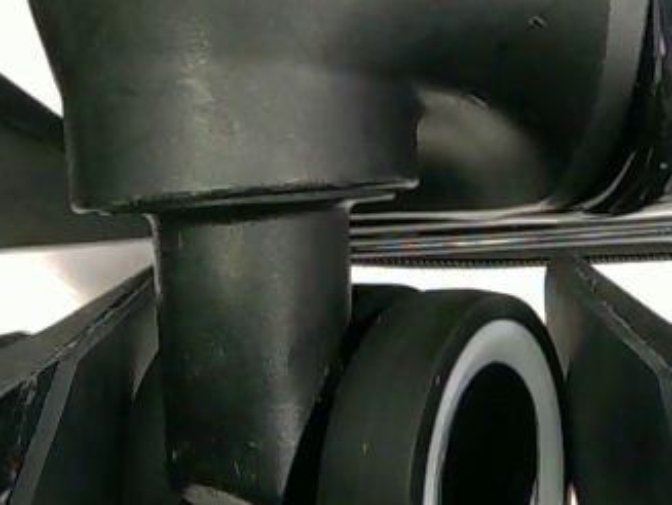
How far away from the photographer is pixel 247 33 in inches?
3.41

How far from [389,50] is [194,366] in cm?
4.4

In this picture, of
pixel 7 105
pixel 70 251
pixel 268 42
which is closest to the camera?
pixel 268 42

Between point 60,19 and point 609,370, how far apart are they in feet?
0.254

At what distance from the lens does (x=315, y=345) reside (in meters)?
0.100

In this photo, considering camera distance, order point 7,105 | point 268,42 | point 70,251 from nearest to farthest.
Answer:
point 268,42
point 7,105
point 70,251

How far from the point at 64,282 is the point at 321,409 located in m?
0.227

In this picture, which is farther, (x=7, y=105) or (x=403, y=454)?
(x=7, y=105)

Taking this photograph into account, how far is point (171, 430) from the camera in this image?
102 millimetres

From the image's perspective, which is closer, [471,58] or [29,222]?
[471,58]

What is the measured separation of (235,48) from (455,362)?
0.045m

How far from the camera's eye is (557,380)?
0.384ft

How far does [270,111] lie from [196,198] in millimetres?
12

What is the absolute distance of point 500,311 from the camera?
107 mm

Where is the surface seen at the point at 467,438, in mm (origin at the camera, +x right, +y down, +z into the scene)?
(17, 24, 106)

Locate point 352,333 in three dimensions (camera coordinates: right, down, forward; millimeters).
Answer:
(2, 10, 105)

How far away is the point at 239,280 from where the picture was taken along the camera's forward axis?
9.8 cm

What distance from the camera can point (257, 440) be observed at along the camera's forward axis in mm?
98

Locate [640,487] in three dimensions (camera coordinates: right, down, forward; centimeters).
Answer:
(3.4, 2.6, 9.1)

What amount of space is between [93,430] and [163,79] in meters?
0.044

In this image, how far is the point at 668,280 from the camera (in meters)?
0.329

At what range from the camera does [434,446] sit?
0.095 meters

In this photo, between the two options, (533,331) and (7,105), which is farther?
(7,105)
